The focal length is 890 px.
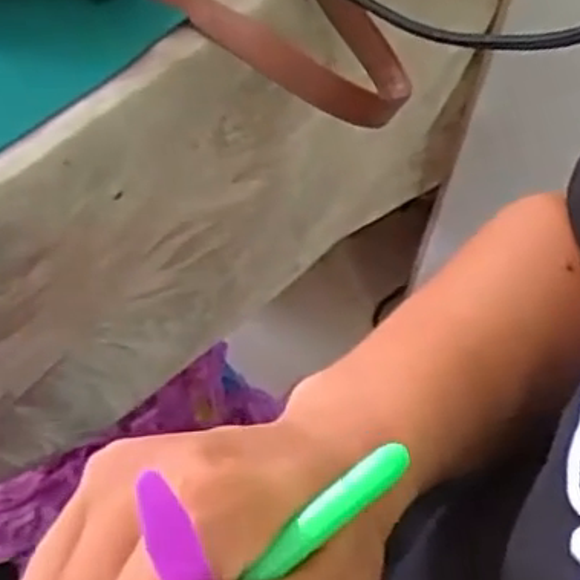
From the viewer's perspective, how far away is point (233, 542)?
0.207m

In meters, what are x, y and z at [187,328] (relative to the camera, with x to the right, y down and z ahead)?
(-0.066, 0.024, 0.571)

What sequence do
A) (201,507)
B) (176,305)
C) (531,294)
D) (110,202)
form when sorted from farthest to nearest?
(176,305) > (110,202) > (531,294) > (201,507)

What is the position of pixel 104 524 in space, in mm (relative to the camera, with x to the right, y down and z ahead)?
(-44, 56, 215)

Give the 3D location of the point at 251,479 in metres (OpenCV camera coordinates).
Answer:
(-0.009, 0.045, 0.217)

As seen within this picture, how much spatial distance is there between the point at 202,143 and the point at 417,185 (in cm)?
61.7

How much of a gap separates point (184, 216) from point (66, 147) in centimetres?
13.6

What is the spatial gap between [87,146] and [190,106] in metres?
0.078

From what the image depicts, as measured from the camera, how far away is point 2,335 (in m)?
0.420

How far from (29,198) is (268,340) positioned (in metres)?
0.849

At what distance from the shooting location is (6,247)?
0.392m

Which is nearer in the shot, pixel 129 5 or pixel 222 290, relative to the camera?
pixel 129 5

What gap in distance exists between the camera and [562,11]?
785mm

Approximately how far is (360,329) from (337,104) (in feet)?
2.881

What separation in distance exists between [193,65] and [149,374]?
21.4cm

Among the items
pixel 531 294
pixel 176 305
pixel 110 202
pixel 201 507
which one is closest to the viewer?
pixel 201 507

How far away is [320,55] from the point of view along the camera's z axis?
0.553 meters

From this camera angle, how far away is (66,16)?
1.509 feet

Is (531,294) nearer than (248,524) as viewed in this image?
No

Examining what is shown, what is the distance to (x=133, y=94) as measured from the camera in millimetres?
421

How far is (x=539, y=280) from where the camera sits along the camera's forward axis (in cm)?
37.2

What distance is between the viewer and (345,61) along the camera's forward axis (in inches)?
22.12

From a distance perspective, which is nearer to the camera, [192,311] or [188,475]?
[188,475]
